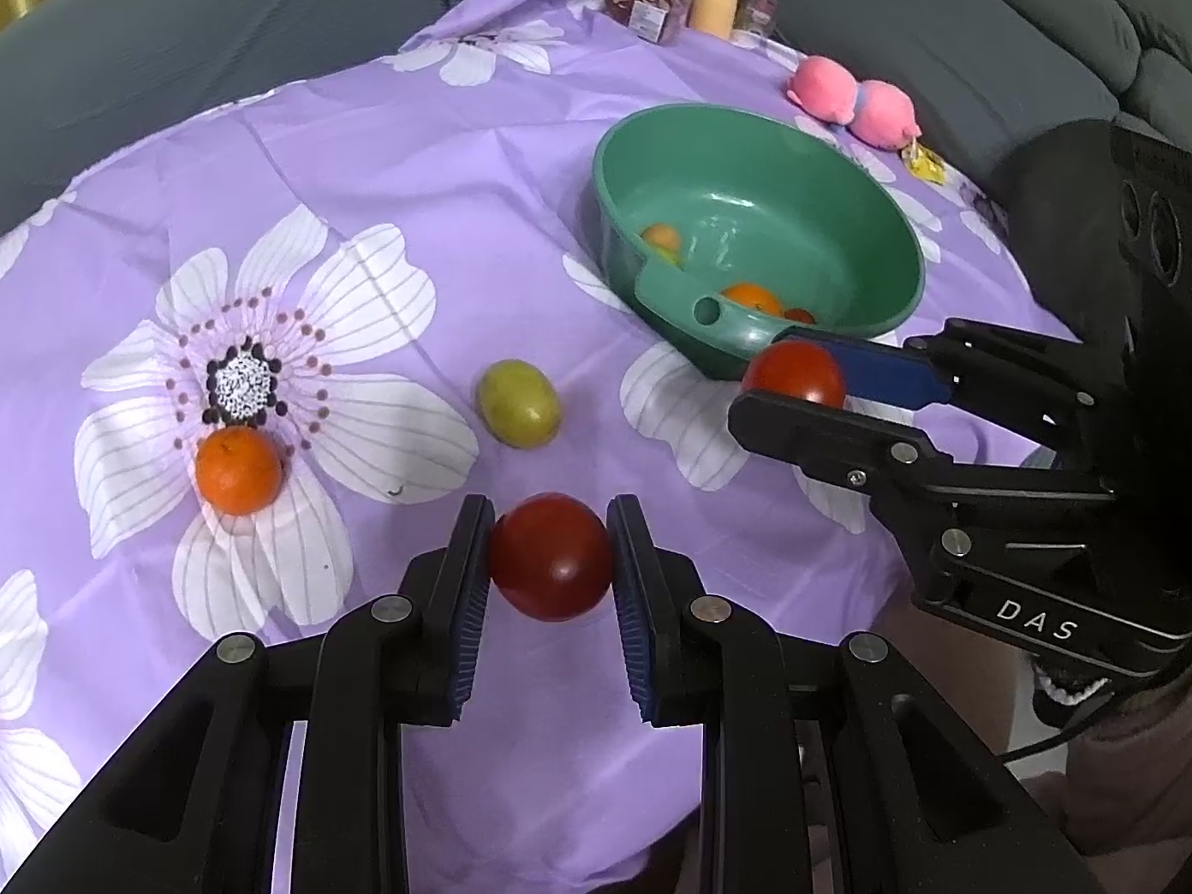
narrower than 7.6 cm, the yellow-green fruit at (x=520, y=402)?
yes

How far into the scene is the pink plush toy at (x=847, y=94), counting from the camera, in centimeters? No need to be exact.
50 cm

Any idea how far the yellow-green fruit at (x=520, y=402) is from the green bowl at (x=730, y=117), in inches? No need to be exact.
10 in

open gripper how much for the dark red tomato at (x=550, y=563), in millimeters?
26 mm

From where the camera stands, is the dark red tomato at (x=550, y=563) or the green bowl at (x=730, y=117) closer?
the dark red tomato

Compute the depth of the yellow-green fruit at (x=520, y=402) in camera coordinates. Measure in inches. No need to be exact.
9 in

